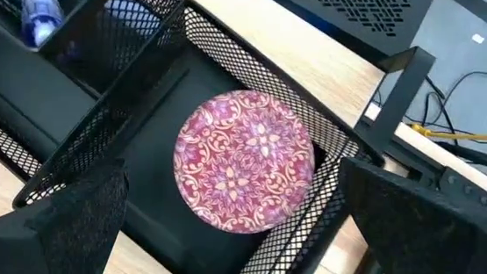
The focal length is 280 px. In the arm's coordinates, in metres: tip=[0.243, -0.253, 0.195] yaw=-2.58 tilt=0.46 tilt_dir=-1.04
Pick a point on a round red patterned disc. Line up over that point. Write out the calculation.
Round red patterned disc: at (247, 158)
Spot straight below the gripper: (232, 166)
Offset right in the image ≈ 0.007 m
Offset up in the image ≈ 0.003 m
Image right, in the arm's axes = (cos(yaw), sin(yaw)) = (cos(-2.58), sin(-2.58)) = (-0.846, -0.533)
Image up, in the arm's axes = (-sin(yaw), cos(yaw)) = (0.533, -0.846)
Move = offset right × image right + offset up × image up = 0.007 × (-0.846, -0.533) + 0.003 × (0.533, -0.846) = (-0.004, -0.006) m
Goal = tip + move = (0.243, -0.253) + (-0.004, -0.006) = (0.239, -0.259) m
Length of the move = √((-0.004)² + (-0.006)²) = 0.007 m
Lined up before the move (within 0.02 m)? 0.007 < 0.02, so yes
